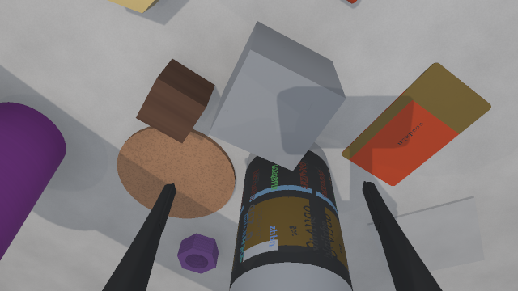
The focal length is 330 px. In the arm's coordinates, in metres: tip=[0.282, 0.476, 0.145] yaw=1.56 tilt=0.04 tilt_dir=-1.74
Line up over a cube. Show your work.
Cube: at (277, 99)
Spot straight below the gripper: (271, 126)
Gap right in the image ≈ 0.003 m
Gap up in the image ≈ 0.016 m
Image right, in the arm's axes = (cos(yaw), sin(yaw)) = (cos(1.56), sin(1.56)) = (0.011, 1.000)
Image up, in the arm's axes = (-sin(yaw), cos(yaw)) = (-1.000, 0.011)
Move = gap right × image right + gap up × image up = 0.003 × (0.011, 1.000) + 0.016 × (-1.000, 0.011) = (-0.016, 0.003) m
New position = tip + move = (0.282, 0.476) + (-0.016, 0.003) = (0.266, 0.479) m
Length of the move = √((-0.016)² + 0.003²) = 0.016 m
Lined up before the move (within 0.02 m)? 0.016 < 0.02, so yes
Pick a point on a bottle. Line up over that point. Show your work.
Bottle: at (289, 229)
Spot straight below the gripper: (271, 126)
Gap right in the image ≈ 0.009 m
Gap up in the image ≈ -0.037 m
Image right, in the arm's axes = (cos(yaw), sin(yaw)) = (cos(1.56), sin(1.56)) = (0.011, 1.000)
Image up, in the arm's axes = (-sin(yaw), cos(yaw)) = (-1.000, 0.011)
Move = gap right × image right + gap up × image up = 0.009 × (0.011, 1.000) + (-0.037) × (-1.000, 0.011) = (0.037, 0.009) m
New position = tip + move = (0.282, 0.476) + (0.037, 0.009) = (0.319, 0.485) m
Length of the move = √(0.037² + 0.009²) = 0.038 m
Lined up before the move (within 0.02 m)? 0.038 ≥ 0.02, so no
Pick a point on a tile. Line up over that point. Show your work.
Tile: at (441, 234)
Spot straight below the gripper: (271, 126)
Gap right in the image ≈ 0.144 m
Gap up in the image ≈ -0.136 m
Image right, in the arm's axes = (cos(yaw), sin(yaw)) = (cos(1.56), sin(1.56)) = (0.011, 1.000)
Image up, in the arm's axes = (-sin(yaw), cos(yaw)) = (-1.000, 0.011)
Move = gap right × image right + gap up × image up = 0.144 × (0.011, 1.000) + (-0.136) × (-1.000, 0.011) = (0.138, 0.143) m
New position = tip + move = (0.282, 0.476) + (0.138, 0.143) = (0.420, 0.619) m
Length of the move = √(0.138² + 0.143²) = 0.199 m
Lined up before the move (within 0.02 m)? 0.199 ≥ 0.02, so no
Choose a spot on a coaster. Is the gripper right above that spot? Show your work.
Coaster: at (180, 165)
Spot straight below the gripper: (271, 126)
Gap right in the image ≈ -0.071 m
Gap up in the image ≈ -0.064 m
Image right, in the arm's axes = (cos(yaw), sin(yaw)) = (cos(1.56), sin(1.56)) = (0.011, 1.000)
Image up, in the arm's axes = (-sin(yaw), cos(yaw)) = (-1.000, 0.011)
Move = gap right × image right + gap up × image up = -0.071 × (0.011, 1.000) + (-0.064) × (-1.000, 0.011) = (0.063, -0.072) m
New position = tip + move = (0.282, 0.476) + (0.063, -0.072) = (0.345, 0.404) m
Length of the move = √(0.063² + (-0.072)²) = 0.096 m
Lined up (within 0.02 m)? 0.096 ≥ 0.02, so no
